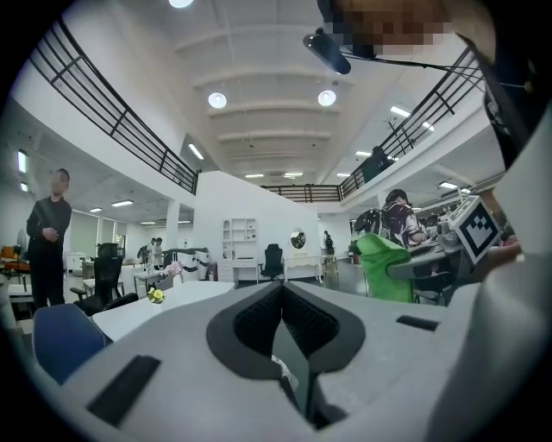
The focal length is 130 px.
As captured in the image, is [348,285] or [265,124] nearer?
[348,285]

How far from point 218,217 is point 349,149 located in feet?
21.774

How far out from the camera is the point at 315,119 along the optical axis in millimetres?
4676

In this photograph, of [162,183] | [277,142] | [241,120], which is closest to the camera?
[162,183]

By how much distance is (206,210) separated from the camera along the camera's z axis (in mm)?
3669

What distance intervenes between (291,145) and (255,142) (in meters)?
1.770

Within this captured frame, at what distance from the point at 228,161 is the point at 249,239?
17.821ft

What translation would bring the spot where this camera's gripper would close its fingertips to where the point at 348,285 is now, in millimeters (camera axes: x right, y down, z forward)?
(1752, 1588, 2690)

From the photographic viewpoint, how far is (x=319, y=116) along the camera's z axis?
4.542m

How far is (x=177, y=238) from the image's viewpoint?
9.573ft

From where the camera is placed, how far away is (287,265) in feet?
10.439

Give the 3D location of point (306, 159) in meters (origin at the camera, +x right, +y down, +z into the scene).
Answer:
(1.657, -3.492, 7.059)

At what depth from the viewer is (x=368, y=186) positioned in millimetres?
3543

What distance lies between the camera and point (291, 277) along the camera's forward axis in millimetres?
3412

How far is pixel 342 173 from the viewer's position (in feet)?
25.246

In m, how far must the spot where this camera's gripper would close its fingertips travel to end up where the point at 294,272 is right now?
3.638

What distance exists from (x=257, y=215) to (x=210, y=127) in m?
4.362

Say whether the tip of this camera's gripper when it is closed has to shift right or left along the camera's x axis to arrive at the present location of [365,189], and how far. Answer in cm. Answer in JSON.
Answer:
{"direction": "right", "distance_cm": 283.1}

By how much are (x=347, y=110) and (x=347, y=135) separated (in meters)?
0.997

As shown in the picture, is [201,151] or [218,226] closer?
[218,226]

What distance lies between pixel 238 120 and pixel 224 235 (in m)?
4.699

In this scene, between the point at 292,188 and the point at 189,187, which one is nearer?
the point at 189,187

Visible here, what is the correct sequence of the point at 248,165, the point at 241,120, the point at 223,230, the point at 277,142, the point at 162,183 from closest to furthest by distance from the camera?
the point at 162,183 < the point at 223,230 < the point at 241,120 < the point at 277,142 < the point at 248,165

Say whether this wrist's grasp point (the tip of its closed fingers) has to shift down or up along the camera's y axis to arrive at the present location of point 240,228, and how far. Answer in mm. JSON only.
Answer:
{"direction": "down", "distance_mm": 195}

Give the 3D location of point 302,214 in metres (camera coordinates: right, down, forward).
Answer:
(0.727, -0.147, 3.844)

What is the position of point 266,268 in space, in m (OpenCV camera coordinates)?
(-0.318, 1.301, 3.340)

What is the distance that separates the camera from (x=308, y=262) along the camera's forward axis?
127.07 inches
